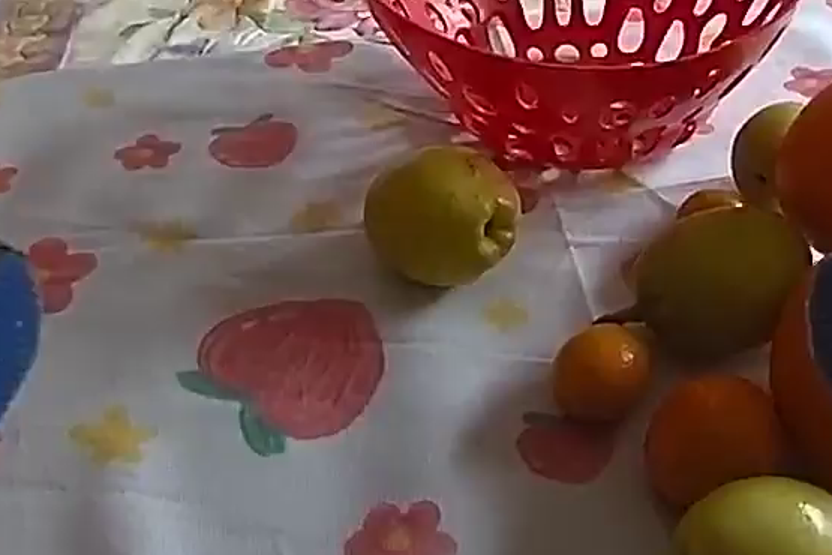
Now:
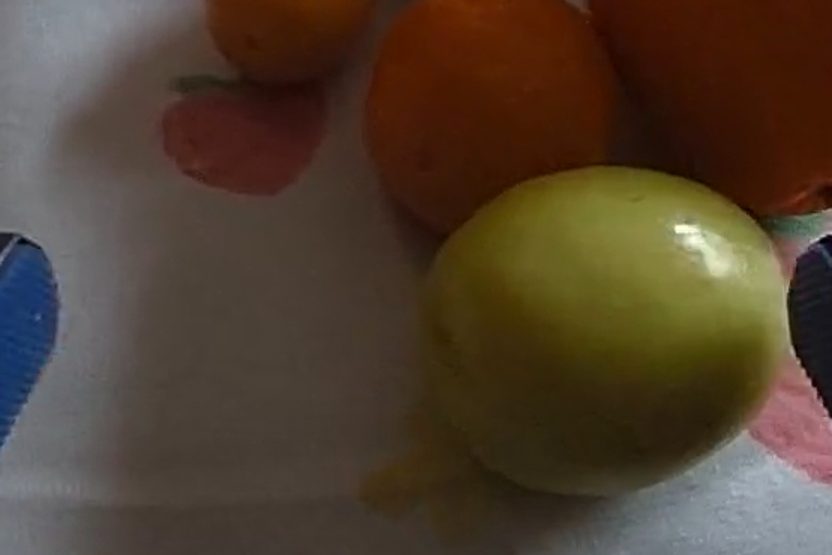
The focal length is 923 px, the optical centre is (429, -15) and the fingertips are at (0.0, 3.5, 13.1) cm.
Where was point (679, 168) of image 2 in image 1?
[809, 478]
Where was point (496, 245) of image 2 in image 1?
[712, 512]
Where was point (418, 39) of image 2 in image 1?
[679, 409]
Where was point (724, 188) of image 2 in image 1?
[831, 488]
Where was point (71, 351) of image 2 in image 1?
out of view
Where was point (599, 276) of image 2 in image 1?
[762, 526]
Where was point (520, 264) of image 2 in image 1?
[724, 521]
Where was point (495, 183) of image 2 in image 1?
[714, 484]
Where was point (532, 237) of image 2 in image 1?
[731, 508]
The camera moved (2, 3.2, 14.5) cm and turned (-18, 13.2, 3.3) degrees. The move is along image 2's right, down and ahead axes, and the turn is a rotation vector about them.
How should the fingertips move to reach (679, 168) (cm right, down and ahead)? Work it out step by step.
Same point in image 1: (809, 478)
Lens distortion: too large to triangulate
Estimated depth ~ 15.4 cm
Right of the camera ~ 4.4 cm
Down from the camera ~ 3.2 cm
From the fingertips = (right, down, depth) - fingertips = (4.4, 3.2, 15.4) - (0.0, 3.5, 13.1) = (4.4, -0.3, 2.3) cm
Between the fingers? no
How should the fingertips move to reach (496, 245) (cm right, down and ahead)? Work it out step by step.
Same point in image 1: (712, 512)
Lens distortion: too large to triangulate
Estimated depth ~ 12.0 cm
Right of the camera = (x - centre x) * depth / focal length = (496 - 429) * 12.0 / 923 = 0.9 cm
Down from the camera = (y - centre y) * depth / focal length = (245 - (-15)) * 12.0 / 923 = 3.4 cm
From the fingertips = (right, down, depth) - fingertips = (0.9, 3.4, 12.0) - (0.0, 3.5, 13.1) = (0.9, -0.1, -1.1) cm
Between the fingers? yes
